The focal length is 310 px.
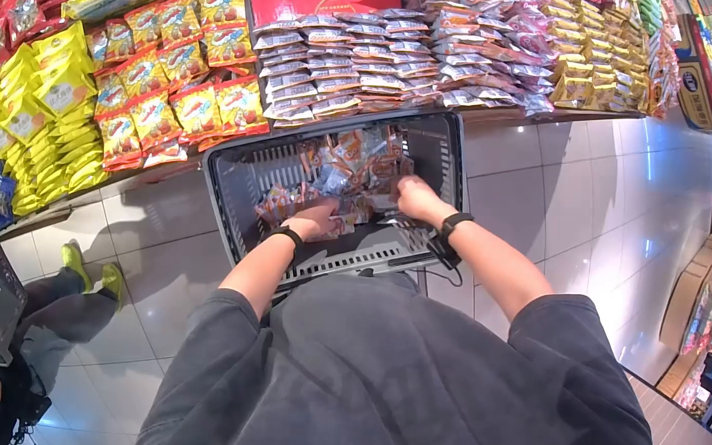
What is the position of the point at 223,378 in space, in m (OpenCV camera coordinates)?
(-0.122, 0.146, 0.248)

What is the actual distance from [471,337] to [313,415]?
0.199 metres

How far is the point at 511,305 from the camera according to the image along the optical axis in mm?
387

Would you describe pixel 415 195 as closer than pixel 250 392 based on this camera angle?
No

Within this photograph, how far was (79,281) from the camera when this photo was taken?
1047 millimetres

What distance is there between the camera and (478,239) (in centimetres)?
44.7

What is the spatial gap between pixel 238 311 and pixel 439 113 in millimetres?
479

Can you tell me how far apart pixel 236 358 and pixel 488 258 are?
352mm

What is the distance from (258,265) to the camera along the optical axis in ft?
1.445

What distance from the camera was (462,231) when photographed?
1.609 feet

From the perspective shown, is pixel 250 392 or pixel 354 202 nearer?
pixel 250 392

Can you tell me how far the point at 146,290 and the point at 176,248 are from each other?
0.892 feet

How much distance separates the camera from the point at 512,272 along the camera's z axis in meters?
0.386

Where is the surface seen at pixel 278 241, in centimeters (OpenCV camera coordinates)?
(-12.6, 3.1, 50.3)

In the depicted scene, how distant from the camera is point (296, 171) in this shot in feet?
2.538

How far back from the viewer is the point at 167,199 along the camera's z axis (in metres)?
1.198

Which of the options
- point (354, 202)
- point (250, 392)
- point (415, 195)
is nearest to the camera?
point (250, 392)

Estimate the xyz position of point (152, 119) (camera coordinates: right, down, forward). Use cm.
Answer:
(-32.0, -17.1, 40.5)

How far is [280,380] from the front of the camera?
0.841 feet

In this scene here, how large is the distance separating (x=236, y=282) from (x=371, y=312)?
18.0cm

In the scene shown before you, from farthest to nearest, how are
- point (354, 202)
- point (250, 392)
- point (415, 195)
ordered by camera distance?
point (354, 202), point (415, 195), point (250, 392)

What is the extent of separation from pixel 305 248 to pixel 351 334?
433 millimetres
